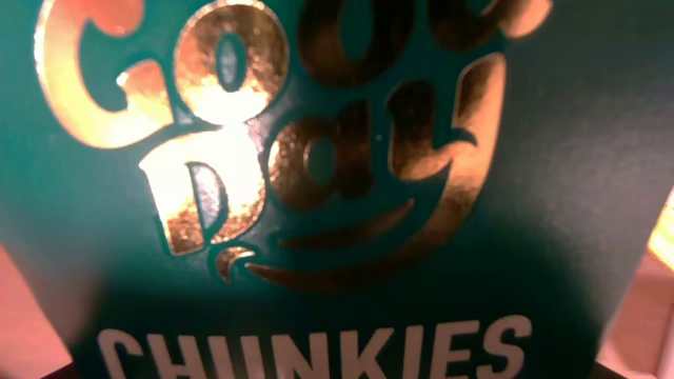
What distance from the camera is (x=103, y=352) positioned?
5.3 centimetres

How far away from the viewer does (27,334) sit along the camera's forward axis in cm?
22.3

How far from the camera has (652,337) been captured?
0.26 meters
